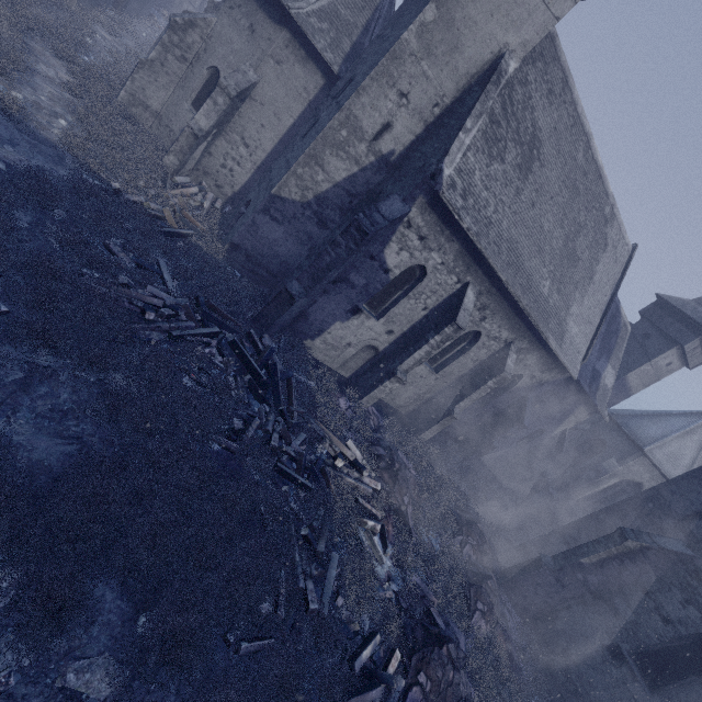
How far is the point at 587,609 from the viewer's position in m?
12.0

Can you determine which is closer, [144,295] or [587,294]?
[144,295]

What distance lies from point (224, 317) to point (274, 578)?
690 cm

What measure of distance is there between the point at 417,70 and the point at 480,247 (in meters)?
5.55

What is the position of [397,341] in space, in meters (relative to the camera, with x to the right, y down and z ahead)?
(1.86, -0.37, 14.01)

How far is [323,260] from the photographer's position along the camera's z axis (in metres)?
10.4

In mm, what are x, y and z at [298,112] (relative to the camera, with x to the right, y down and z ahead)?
(-2082, -9532, 14023)

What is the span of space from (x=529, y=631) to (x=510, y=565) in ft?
7.84

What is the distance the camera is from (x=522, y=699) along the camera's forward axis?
32.5ft

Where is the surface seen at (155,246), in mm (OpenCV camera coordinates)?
(-5613, -3003, 10062)

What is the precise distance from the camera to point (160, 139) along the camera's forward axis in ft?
49.7

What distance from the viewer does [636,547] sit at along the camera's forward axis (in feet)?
37.1

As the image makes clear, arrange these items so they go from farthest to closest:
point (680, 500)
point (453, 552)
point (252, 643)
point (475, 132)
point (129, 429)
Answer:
point (680, 500) → point (453, 552) → point (475, 132) → point (129, 429) → point (252, 643)

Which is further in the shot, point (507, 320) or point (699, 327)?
point (699, 327)

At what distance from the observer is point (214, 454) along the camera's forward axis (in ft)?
23.2

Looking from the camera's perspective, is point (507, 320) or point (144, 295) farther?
point (507, 320)

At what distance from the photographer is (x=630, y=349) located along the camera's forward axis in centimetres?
2511

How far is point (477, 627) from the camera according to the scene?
10.4 m

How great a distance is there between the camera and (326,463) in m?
10.1

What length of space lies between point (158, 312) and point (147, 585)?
558cm

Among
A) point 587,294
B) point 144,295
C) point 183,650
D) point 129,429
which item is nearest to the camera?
point 183,650

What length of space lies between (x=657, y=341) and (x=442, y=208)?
22933 millimetres

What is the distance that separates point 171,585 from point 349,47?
17157 millimetres
